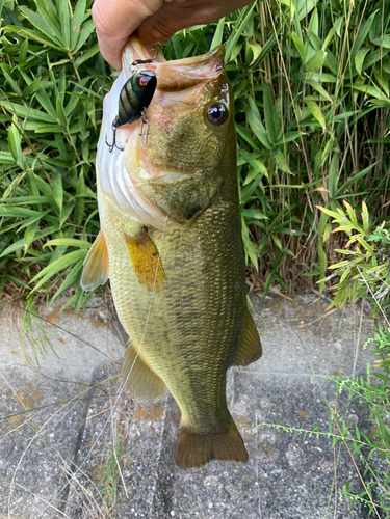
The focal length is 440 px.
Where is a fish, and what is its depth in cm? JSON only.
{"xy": [178, 249], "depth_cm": 39.6}
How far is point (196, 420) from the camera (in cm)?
49.0
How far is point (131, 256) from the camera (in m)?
0.40
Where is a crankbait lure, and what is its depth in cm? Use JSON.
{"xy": [135, 101], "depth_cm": 32.8}
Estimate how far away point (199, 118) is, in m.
0.37
